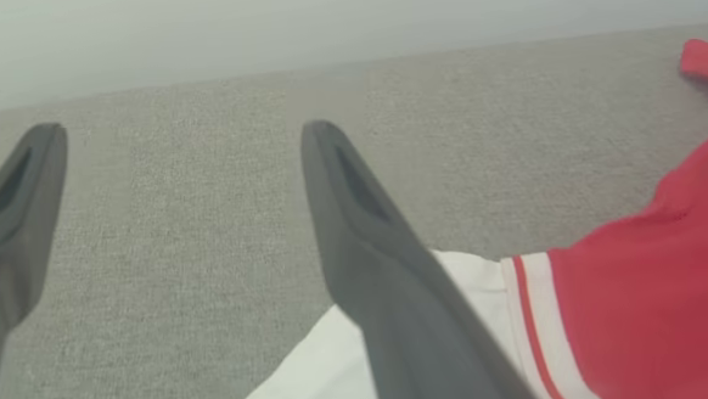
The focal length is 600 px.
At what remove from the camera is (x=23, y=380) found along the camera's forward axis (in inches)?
9.54

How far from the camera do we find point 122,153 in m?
0.367

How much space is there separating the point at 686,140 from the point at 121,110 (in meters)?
0.352

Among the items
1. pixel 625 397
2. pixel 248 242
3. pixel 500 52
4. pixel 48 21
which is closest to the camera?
pixel 625 397

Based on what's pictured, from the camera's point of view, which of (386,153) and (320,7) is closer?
(386,153)

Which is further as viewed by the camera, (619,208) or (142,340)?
(619,208)

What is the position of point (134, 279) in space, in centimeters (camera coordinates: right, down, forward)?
(-10.6, 4.0, 28.4)

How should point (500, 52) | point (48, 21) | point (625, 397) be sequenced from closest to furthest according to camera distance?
point (625, 397)
point (500, 52)
point (48, 21)

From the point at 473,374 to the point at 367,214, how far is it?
0.090ft

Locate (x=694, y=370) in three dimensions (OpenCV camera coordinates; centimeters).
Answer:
(11.7, 5.8, 25.1)

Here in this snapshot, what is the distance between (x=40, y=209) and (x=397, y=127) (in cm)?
31.3

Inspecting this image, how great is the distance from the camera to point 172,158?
359 millimetres

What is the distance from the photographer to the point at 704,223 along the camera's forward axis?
0.302 metres

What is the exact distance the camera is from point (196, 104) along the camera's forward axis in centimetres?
41.8

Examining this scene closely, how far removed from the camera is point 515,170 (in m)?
0.341

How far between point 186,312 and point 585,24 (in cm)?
54.7

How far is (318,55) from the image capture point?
0.624 meters

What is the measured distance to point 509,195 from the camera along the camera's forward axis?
0.327 metres

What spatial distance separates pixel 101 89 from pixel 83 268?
0.376 m

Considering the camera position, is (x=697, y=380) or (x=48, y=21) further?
(x=48, y=21)

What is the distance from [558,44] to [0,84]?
54.5 cm

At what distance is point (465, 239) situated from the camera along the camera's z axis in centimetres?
30.3

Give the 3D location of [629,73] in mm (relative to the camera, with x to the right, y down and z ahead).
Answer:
(174, -83, 425)
